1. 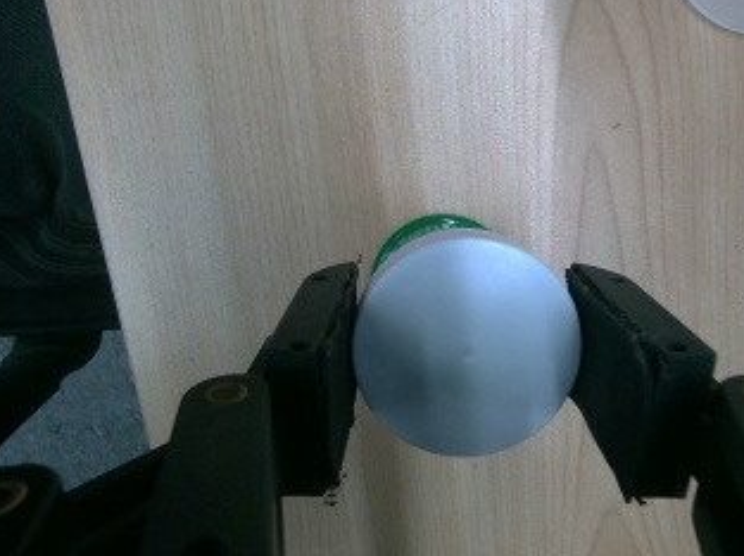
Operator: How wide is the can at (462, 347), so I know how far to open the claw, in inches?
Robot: 1.6 inches
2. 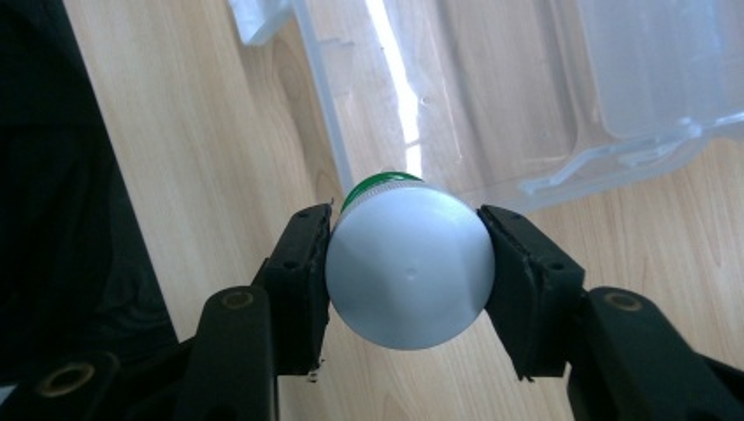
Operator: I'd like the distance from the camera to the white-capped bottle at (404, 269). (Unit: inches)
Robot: 3.4 inches
